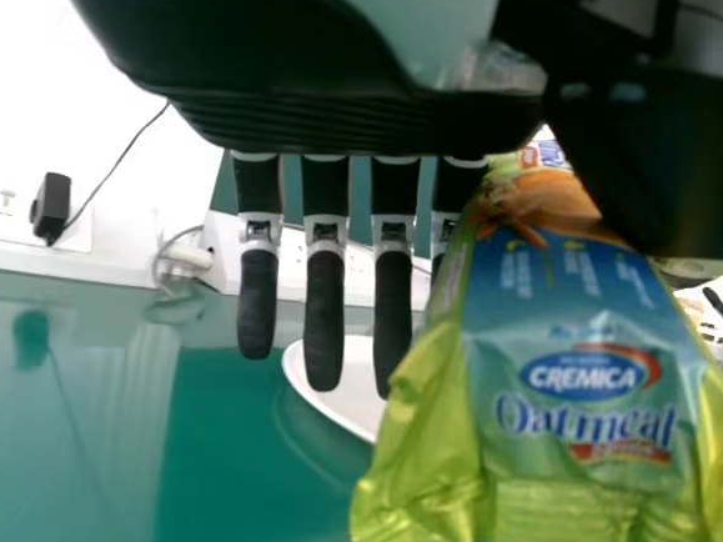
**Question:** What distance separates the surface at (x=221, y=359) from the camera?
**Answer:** 37.6 centimeters

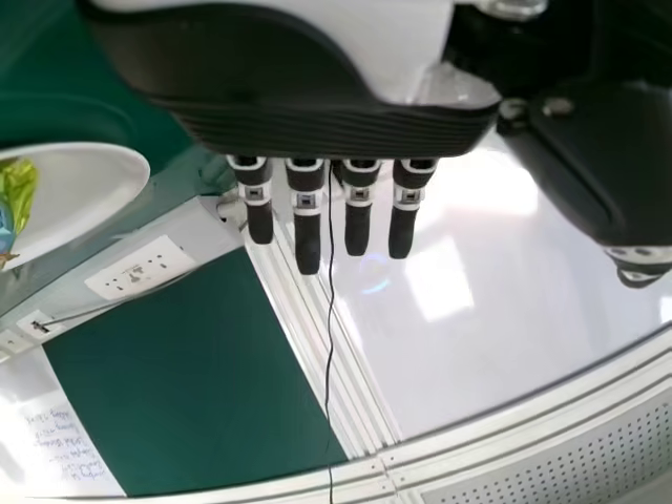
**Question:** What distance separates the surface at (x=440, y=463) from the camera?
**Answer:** 64.3 centimeters

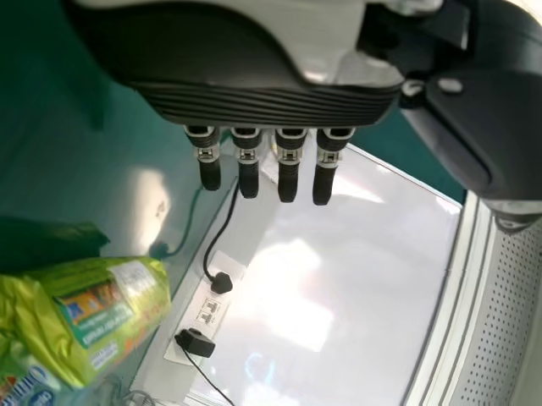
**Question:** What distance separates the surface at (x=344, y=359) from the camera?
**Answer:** 60.9 centimeters

